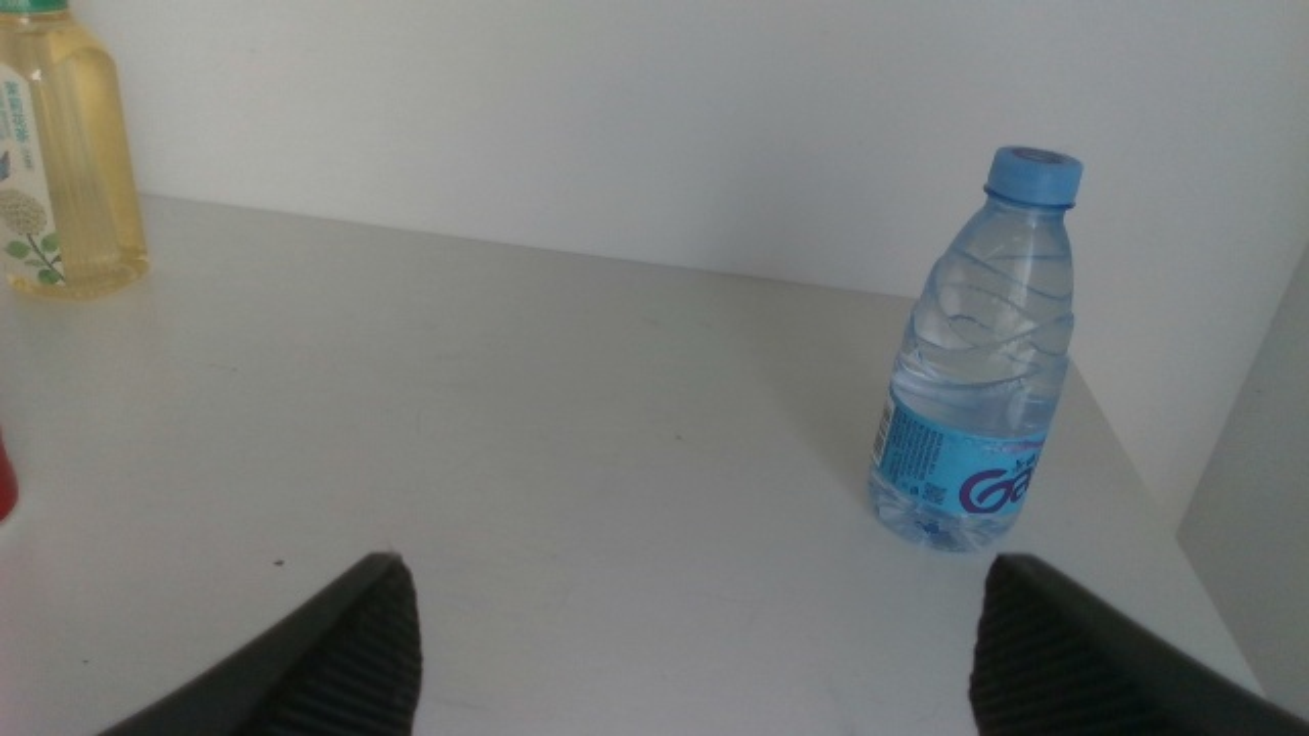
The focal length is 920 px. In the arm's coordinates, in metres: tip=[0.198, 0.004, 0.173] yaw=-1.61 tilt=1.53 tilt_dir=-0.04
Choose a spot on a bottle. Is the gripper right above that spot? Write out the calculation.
Bottle: at (988, 330)
Going straight down, the gripper lands: below the image
Error right in the image ≈ 0.120 m
Error up in the image ≈ 0.229 m
Image right, in the arm's axes = (cos(yaw), sin(yaw)) = (cos(-1.61), sin(-1.61)) = (-0.039, -0.999)
Image up, in the arm's axes = (-sin(yaw), cos(yaw)) = (0.999, -0.039)
Move = error right × image right + error up × image up = 0.120 × (-0.039, -0.999) + 0.229 × (0.999, -0.039) = (0.224, -0.129) m
New position = tip + move = (0.198, 0.004) + (0.224, -0.129) = (0.422, -0.125) m
Length of the move = √(0.224² + (-0.129)²) = 0.258 m
Lined up (within 0.02 m)? 0.258 ≥ 0.02, so no
